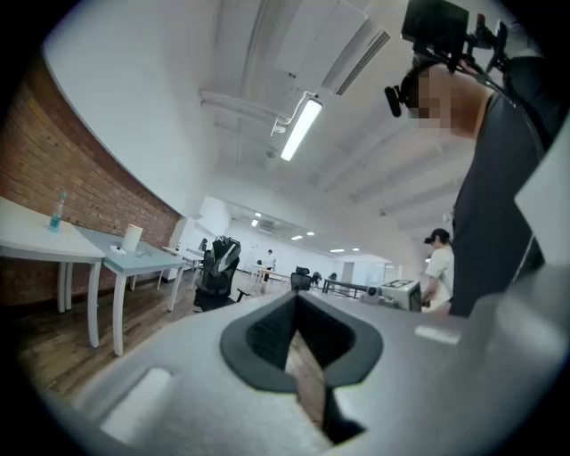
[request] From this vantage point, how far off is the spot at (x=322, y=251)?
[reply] 4685 millimeters.
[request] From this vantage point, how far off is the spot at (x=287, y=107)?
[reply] 1466 millimeters.
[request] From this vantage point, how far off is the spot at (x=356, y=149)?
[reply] 2138 millimeters.
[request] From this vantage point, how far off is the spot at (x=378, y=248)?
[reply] 4092 millimeters.
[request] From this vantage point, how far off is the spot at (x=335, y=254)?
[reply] 4710 millimeters.
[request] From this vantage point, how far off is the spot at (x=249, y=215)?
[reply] 5136 millimeters.
